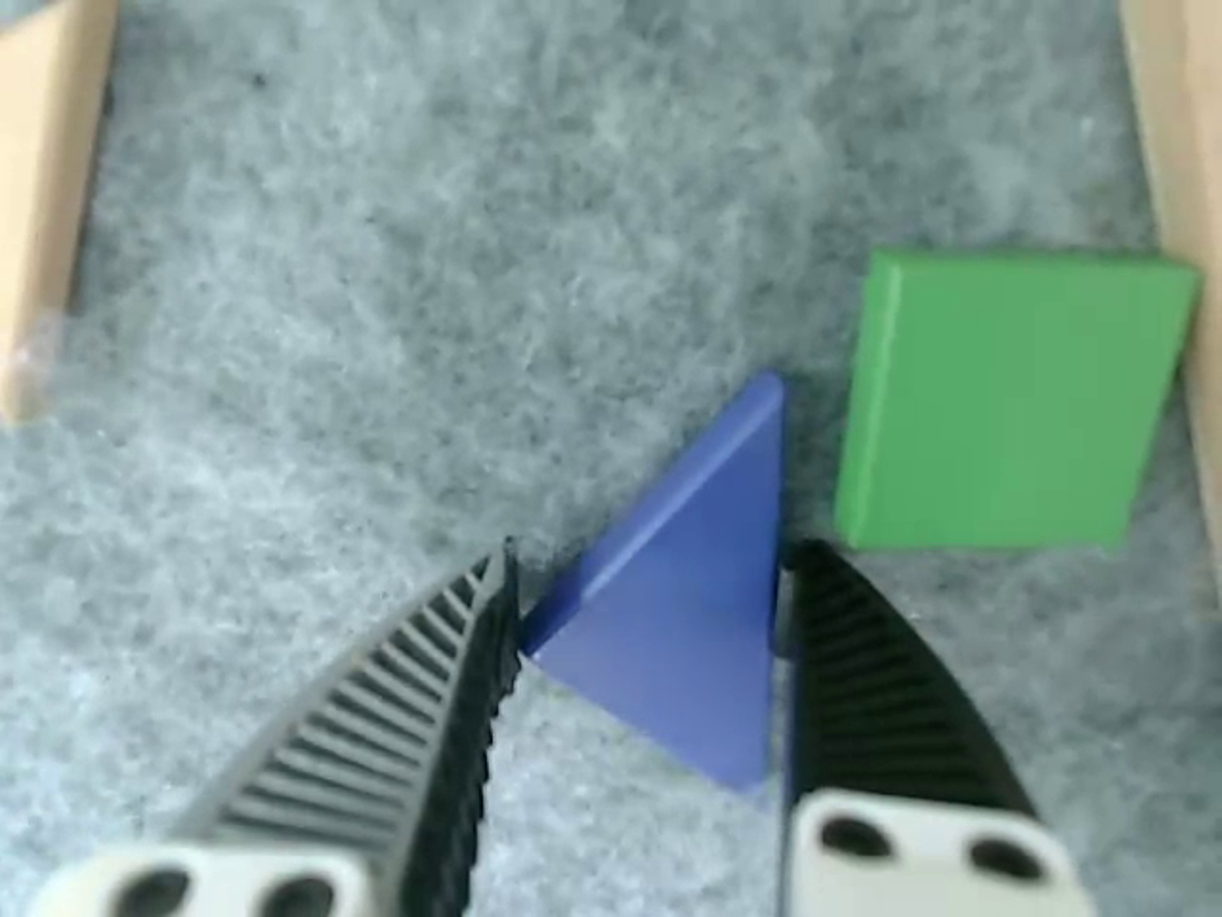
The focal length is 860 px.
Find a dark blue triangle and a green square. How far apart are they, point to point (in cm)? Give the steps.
Dark blue triangle: at (686, 612), depth ≈ 11.5 cm
Green square: at (1003, 402), depth ≈ 10.3 cm
Difference across the image ≈ 4.5 cm
Depth difference = 11.5 − 10.3 = 1.2 cm
Total distance = √(difference across the image² + depth difference²) = √(4.5² + 1.2²) = 4.7 cm
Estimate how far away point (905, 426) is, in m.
0.10
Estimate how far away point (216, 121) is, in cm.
10.0
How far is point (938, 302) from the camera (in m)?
0.10
